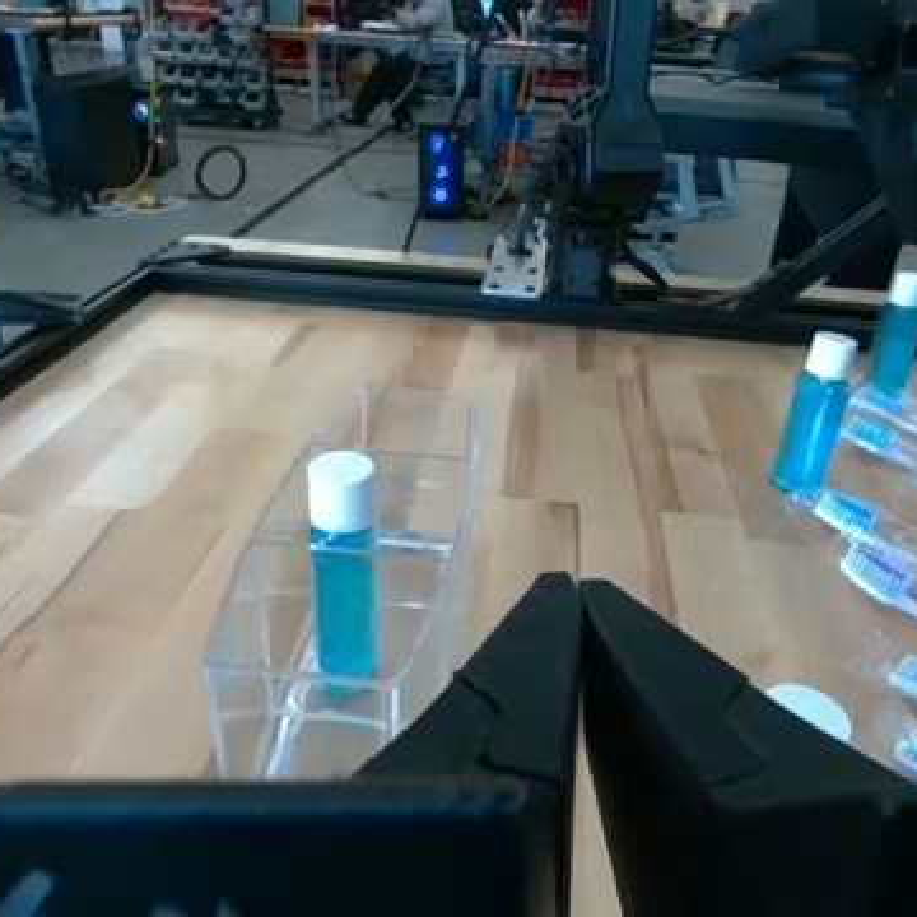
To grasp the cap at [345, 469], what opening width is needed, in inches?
Around 0.8 inches, I'd say.
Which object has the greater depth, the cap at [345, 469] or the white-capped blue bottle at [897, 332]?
The white-capped blue bottle, it's more distant.
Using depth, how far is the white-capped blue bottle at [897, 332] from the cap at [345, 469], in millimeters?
The distance is about 479 millimeters.
